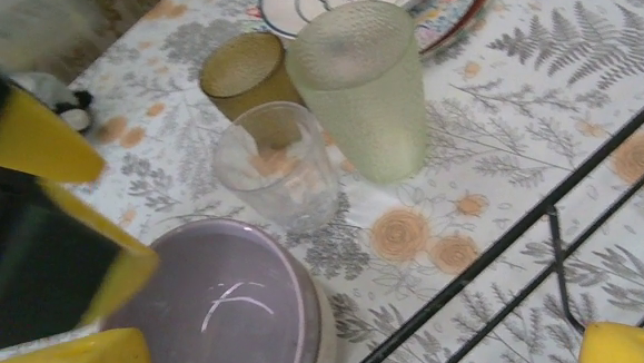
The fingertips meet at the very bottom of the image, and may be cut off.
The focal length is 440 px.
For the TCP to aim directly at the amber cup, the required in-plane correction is 8.8 centimetres to the left and 0.7 centimetres up.
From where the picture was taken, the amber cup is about 33.8 centimetres away.
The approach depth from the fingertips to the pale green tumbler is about 16.3 centimetres.
